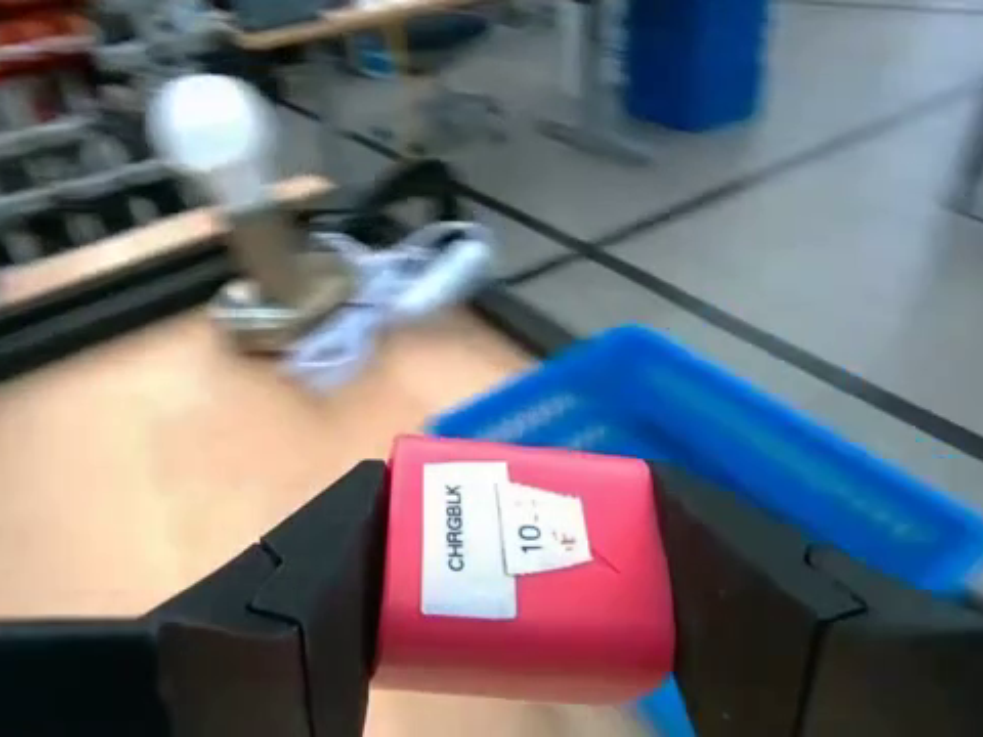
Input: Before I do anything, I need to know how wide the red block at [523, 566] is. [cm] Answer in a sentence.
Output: The red block at [523, 566] is approximately 4cm in width.
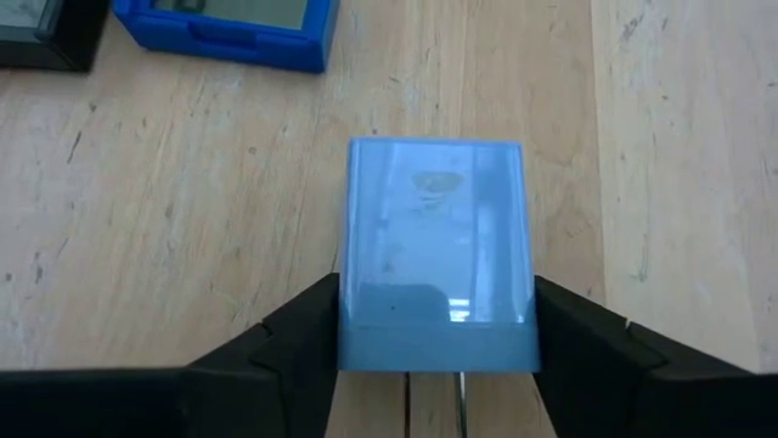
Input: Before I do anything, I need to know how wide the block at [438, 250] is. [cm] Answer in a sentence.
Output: The block at [438, 250] is approximately 4cm in width.
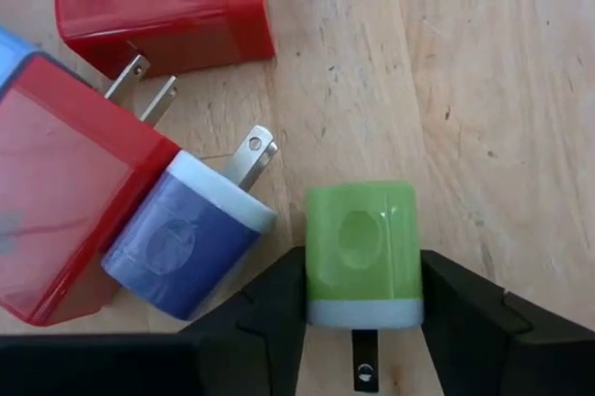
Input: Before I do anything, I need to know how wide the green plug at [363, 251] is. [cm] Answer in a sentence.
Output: The green plug at [363, 251] is approximately 3cm in width.
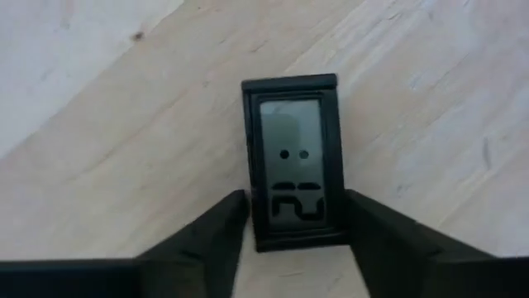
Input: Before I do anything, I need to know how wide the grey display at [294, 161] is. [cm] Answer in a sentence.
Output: The grey display at [294, 161] is approximately 2cm in width.
